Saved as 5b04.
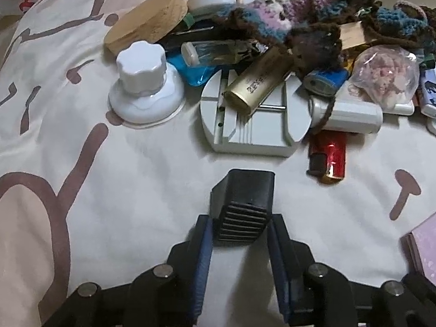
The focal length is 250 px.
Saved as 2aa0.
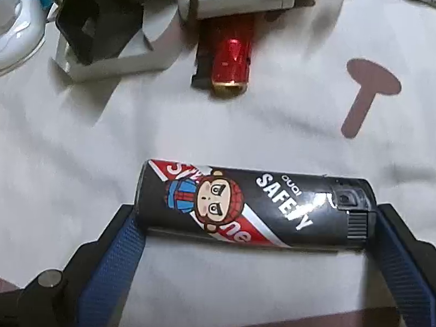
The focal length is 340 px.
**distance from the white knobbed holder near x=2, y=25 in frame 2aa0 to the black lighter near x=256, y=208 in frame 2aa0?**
0.144 metres

